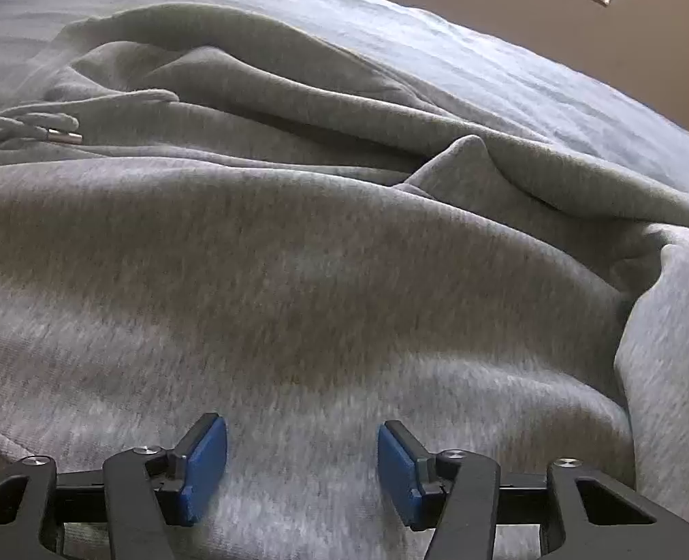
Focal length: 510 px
Which sits closer to the camera, the surface at [450, 460] or the surface at [118, 199], in this frame?
A) the surface at [450, 460] B) the surface at [118, 199]
Answer: A)
Distance of the surface at [559, 319] from the lens?
A) 285 mm B) 203 mm
Answer: B)
What depth would a depth sensor at the camera report for the surface at [370, 536]?
A) 222 mm B) 136 mm C) 365 mm D) 83 mm
Answer: B)
